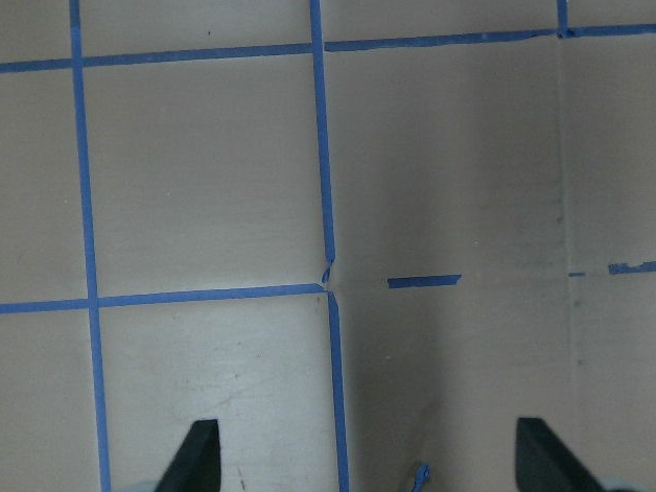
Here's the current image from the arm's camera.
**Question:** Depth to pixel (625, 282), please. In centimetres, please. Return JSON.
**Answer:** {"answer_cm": 48.6}

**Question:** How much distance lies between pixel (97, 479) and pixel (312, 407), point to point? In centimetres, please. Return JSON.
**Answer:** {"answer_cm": 23.2}

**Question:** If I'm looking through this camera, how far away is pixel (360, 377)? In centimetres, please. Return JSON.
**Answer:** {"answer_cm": 49.0}

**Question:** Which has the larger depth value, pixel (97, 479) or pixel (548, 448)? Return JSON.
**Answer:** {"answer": "pixel (97, 479)"}

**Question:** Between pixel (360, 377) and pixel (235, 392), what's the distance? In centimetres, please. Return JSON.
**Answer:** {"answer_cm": 12.8}

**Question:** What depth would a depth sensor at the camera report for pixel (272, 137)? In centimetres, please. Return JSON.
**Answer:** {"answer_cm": 48.9}

